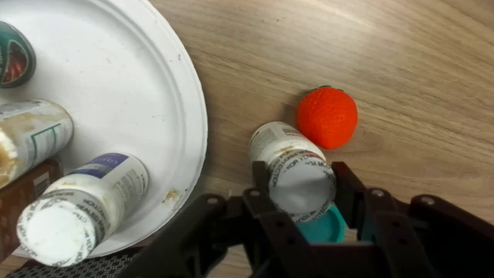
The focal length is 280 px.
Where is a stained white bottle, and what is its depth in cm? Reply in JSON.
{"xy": [72, 218], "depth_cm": 14.6}
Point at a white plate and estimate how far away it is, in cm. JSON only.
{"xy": [115, 72], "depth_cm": 20.8}
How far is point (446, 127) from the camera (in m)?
0.251
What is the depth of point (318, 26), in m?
0.218
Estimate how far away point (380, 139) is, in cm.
24.7
